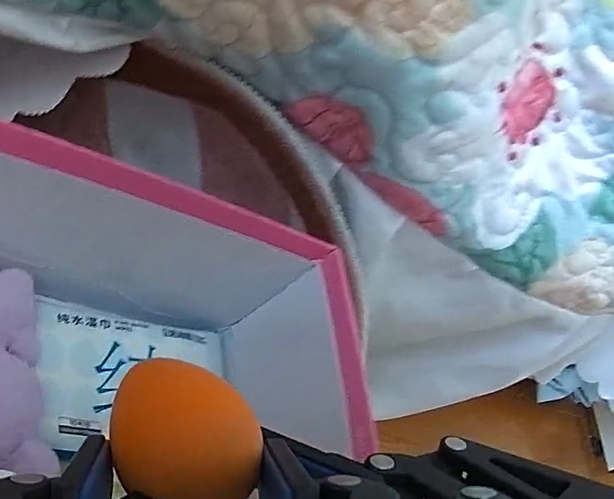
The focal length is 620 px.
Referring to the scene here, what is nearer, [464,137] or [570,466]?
[464,137]

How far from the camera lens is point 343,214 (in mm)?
316

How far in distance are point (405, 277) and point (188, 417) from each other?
0.22 meters

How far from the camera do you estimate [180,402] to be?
0.467 feet

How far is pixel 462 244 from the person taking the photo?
315mm

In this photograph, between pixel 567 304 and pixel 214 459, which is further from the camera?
pixel 567 304

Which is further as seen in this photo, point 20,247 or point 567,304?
point 567,304

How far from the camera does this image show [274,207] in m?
0.32

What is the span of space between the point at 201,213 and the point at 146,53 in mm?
92

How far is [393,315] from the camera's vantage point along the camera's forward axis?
1.182 feet

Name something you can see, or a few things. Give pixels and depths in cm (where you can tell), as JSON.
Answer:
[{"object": "blue-printed tissue pack", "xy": [125, 349]}, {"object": "striped rug", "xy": [175, 129], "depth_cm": 32.2}, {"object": "pink box", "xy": [26, 141], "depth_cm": 20.7}]

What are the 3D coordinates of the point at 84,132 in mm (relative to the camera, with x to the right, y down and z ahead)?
(-124, -69, 332)

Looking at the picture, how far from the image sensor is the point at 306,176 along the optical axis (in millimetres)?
293

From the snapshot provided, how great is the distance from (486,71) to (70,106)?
219 mm

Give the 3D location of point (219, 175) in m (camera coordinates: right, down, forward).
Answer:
(-0.046, -0.040, 0.327)

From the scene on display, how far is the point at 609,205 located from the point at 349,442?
0.643 ft

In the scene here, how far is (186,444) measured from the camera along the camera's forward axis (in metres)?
0.14

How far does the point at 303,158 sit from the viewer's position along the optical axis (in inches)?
11.30
